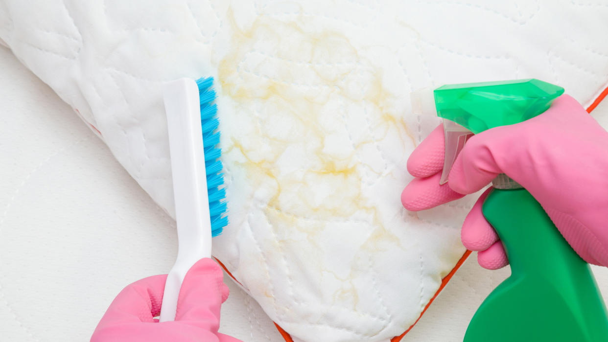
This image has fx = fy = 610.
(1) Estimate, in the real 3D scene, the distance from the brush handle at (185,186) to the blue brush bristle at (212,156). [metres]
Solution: 0.028 metres
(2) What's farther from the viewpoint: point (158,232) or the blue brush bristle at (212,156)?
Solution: point (158,232)
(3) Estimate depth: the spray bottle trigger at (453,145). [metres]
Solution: 0.392 metres
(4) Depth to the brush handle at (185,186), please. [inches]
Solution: 16.5 inches
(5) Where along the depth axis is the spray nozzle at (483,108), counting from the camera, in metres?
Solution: 0.374 metres
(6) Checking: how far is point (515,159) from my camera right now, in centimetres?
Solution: 34.8 centimetres
